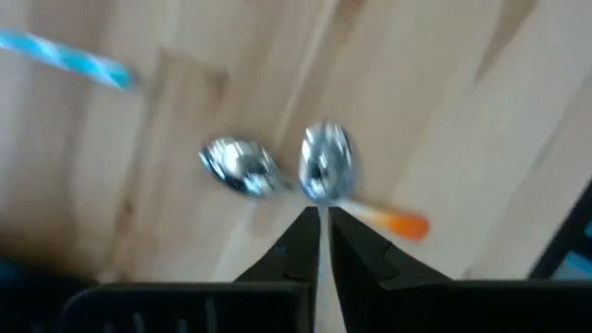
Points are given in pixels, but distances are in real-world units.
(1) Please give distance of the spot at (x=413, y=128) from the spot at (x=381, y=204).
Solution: 5.8 cm
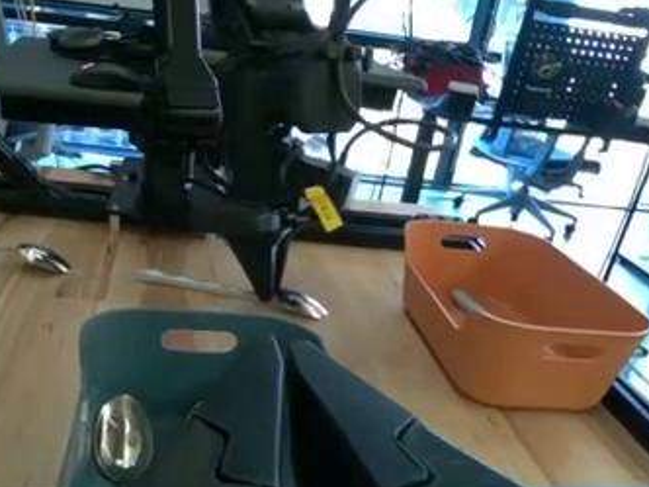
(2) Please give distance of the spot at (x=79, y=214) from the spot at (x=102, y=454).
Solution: 39.9 cm
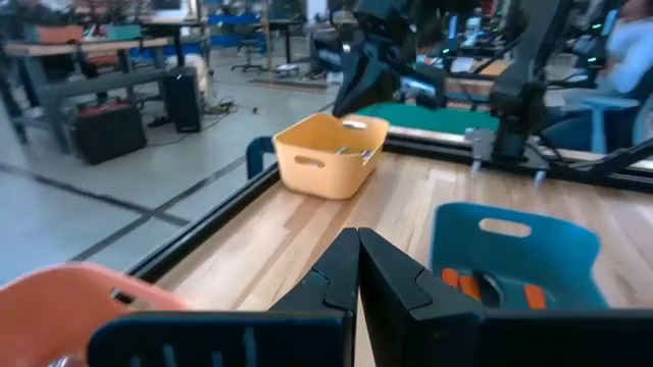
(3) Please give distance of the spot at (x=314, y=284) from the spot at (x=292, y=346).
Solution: 3.1 cm
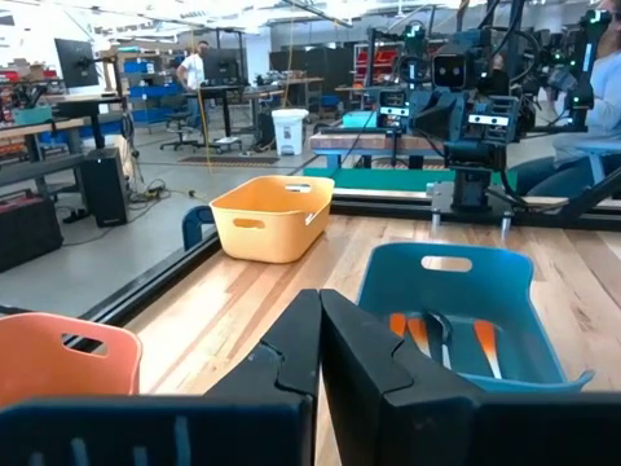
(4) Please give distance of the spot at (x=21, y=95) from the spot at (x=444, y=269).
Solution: 410.5 cm
